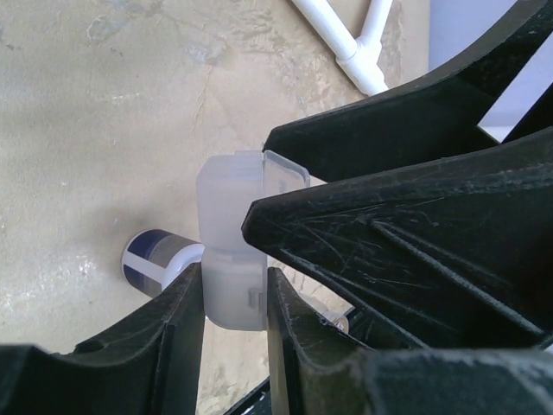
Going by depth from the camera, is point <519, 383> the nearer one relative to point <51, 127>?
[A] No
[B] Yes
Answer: [B]
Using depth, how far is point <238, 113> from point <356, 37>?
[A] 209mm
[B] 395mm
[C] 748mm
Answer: [A]
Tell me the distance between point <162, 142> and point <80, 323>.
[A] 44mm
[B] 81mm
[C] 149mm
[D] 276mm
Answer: [C]
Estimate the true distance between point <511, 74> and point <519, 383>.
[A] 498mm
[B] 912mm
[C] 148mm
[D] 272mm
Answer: [C]
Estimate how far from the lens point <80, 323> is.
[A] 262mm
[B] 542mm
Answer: [A]
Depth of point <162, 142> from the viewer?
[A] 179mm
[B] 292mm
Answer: [B]
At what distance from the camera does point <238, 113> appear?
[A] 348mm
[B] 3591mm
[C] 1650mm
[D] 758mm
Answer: [A]
